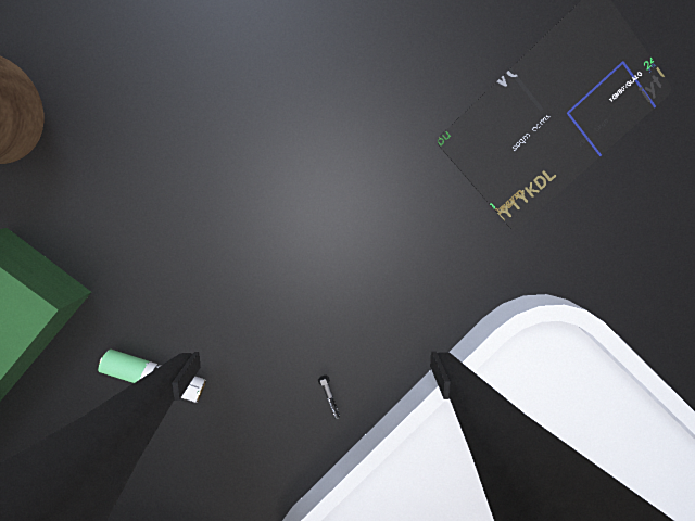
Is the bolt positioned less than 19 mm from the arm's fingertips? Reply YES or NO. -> NO
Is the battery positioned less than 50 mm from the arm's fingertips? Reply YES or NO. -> NO
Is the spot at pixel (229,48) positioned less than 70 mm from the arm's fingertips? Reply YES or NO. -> NO
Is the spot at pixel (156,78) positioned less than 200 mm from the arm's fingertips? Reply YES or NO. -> YES
